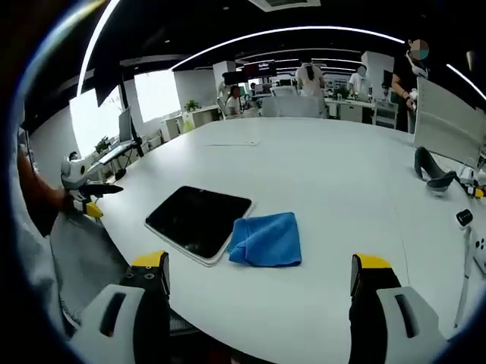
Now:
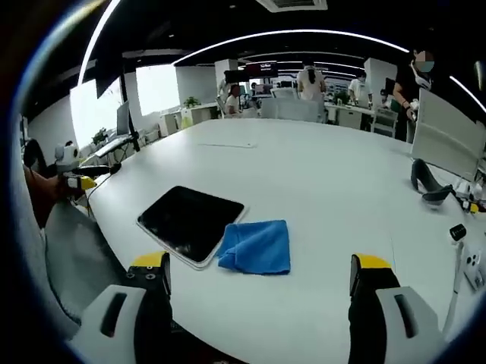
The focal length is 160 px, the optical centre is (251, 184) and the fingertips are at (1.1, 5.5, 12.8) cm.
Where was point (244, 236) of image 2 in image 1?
[254, 229]
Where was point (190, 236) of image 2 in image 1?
[199, 234]
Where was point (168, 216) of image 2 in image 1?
[176, 216]
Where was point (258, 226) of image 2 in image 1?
[267, 219]
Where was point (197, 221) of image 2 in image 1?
[205, 218]
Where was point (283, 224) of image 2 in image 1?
[292, 216]
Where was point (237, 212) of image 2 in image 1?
[245, 208]
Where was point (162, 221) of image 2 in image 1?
[170, 221]
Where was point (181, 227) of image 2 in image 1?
[189, 226]
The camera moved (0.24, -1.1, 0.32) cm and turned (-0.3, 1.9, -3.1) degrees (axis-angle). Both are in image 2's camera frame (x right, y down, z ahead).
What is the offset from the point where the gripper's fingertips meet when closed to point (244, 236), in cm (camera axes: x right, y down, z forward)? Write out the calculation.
Match in image 1: (254, 229)
Lens distortion: small
Without the rotation = (254, 229) rotated by (0.3, -1.9, 3.1) degrees = (246, 228)
Parallax in y = 228 - 236 = -8 px, too small to triangulate
Estimated depth ~ 25.9 cm
Right of the camera ~ -1.1 cm
Down from the camera ~ 8.8 cm
From the fingertips = (right, down, depth) - fingertips = (-1.1, 8.8, 25.9) - (1.1, 5.5, 12.8) = (-2.2, 3.3, 13.1) cm
Is that point where the fingertips would close? no
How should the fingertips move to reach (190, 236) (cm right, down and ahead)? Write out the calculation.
Match in image 1: (199, 234)
Lens distortion: small
Without the rotation = (199, 234) rotated by (0.3, -1.9, 3.1) degrees = (191, 231)
Parallax in y = 231 - 236 = -5 px, too small to triangulate
Estimated depth ~ 26.0 cm
Right of the camera ~ -10.8 cm
Down from the camera ~ 9.5 cm
From the fingertips = (right, down, depth) - fingertips = (-10.8, 9.5, 26.0) - (1.1, 5.5, 12.8) = (-11.9, 4.0, 13.2) cm
Is that point where the fingertips would close? no
